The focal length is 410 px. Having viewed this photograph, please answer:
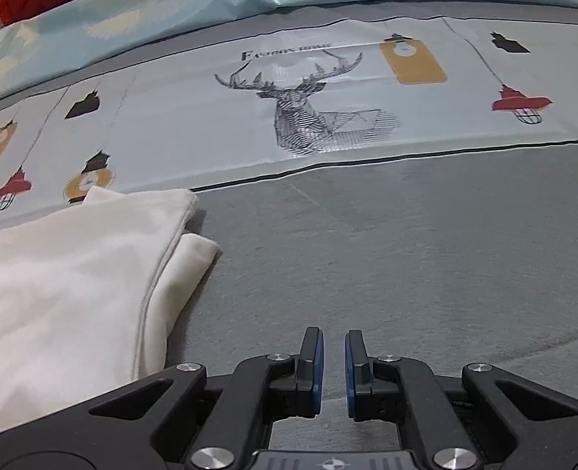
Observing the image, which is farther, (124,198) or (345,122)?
(345,122)

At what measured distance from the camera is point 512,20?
0.542 m

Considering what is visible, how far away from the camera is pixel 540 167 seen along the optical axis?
329mm

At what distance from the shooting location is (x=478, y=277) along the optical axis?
0.270 m

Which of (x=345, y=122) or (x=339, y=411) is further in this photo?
(x=345, y=122)

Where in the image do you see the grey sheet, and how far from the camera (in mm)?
(449, 259), 282 mm

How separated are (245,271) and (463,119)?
0.268 metres

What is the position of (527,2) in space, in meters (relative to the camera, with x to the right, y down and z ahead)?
(0.440, -0.451, 0.596)

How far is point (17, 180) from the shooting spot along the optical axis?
44.1 centimetres

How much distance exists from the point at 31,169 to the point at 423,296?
1.563 ft

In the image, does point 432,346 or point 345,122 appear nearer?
point 432,346

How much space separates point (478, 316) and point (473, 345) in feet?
0.074

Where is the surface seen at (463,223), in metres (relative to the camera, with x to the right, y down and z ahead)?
(0.136, -0.010, 0.302)

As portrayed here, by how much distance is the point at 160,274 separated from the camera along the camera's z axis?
0.923 feet

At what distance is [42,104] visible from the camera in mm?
564

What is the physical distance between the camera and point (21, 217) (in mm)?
391

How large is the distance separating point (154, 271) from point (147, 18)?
1.903 ft

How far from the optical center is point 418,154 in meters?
0.358

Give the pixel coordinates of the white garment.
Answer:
[36,291]
